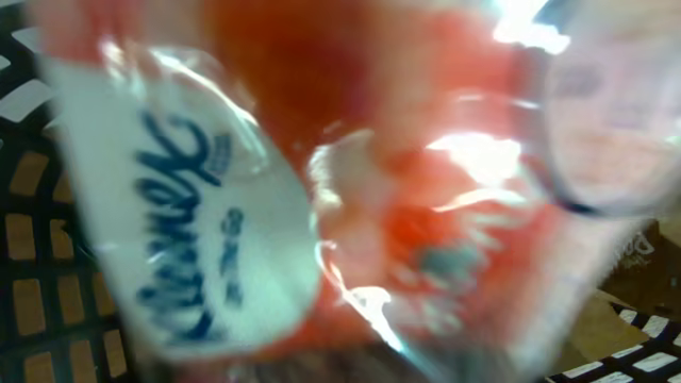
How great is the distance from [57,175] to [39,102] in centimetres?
4.5

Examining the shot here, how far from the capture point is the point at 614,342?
22.5 cm

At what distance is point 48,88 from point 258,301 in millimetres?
142

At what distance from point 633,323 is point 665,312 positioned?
1.79 inches

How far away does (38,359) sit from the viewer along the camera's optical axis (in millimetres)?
160

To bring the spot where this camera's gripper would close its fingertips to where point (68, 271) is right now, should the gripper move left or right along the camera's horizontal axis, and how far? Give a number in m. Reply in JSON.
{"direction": "left", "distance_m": 0.150}

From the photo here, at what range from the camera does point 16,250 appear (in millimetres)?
166

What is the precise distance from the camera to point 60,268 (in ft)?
0.605

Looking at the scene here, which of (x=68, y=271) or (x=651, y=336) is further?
(x=651, y=336)

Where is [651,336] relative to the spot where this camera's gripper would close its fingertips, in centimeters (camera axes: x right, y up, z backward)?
(20.9, -6.3, -13.4)

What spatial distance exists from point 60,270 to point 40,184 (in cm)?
4.7

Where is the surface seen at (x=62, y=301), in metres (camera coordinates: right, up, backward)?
(-0.147, -0.058, -0.180)

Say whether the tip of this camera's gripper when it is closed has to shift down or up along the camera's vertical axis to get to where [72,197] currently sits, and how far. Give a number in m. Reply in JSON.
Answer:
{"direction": "up", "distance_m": 0.031}

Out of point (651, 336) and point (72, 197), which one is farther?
point (651, 336)

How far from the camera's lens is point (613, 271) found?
210 mm

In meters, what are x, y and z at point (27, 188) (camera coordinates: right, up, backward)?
(-0.160, 0.002, -0.174)

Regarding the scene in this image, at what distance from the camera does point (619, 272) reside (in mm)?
208

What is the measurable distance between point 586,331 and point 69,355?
310 mm

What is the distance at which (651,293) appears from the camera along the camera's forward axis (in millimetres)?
199

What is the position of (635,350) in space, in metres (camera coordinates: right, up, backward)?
(0.194, -0.105, -0.226)

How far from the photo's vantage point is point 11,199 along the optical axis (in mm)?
167

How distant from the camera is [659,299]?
7.72 inches

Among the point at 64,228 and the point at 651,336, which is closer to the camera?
the point at 64,228

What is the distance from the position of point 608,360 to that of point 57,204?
35.0 centimetres

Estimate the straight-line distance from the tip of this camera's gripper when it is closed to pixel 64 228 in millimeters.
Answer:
185
